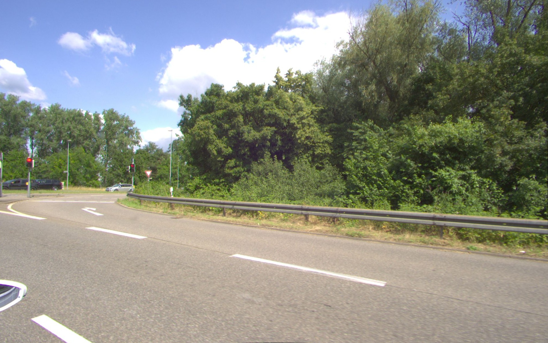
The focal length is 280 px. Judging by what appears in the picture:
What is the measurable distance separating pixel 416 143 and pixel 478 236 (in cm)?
495

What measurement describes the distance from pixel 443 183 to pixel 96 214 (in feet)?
46.9

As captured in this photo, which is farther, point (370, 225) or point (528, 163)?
point (528, 163)

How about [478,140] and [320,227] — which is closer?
[320,227]

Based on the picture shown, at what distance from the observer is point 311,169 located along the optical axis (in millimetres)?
21604

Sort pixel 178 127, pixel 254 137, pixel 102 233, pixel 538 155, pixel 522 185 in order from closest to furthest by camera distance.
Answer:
pixel 102 233 < pixel 538 155 < pixel 522 185 < pixel 254 137 < pixel 178 127

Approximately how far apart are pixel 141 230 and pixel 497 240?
9.94m

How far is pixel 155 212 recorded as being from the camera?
14.2 metres

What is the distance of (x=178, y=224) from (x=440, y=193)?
974 centimetres

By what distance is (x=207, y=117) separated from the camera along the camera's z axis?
26.6 metres

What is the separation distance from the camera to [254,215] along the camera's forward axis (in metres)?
11.9

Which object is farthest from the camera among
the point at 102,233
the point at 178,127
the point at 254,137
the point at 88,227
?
the point at 178,127

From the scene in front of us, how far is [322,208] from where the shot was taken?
30.3 feet

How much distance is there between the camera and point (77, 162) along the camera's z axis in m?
77.4

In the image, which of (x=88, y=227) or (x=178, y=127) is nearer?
(x=88, y=227)

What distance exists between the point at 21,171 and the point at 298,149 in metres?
82.1

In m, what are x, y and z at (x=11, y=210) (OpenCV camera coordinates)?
(-11.79, 1.45, 12.57)

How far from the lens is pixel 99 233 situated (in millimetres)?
7828

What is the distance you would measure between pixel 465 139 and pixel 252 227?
28.0 ft

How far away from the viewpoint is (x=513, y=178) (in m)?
10.6

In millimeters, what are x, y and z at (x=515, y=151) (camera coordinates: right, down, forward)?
(8501, -844, 9857)

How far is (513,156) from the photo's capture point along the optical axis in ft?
33.8

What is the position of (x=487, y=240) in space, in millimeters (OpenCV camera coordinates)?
(5784, 1662, 7615)
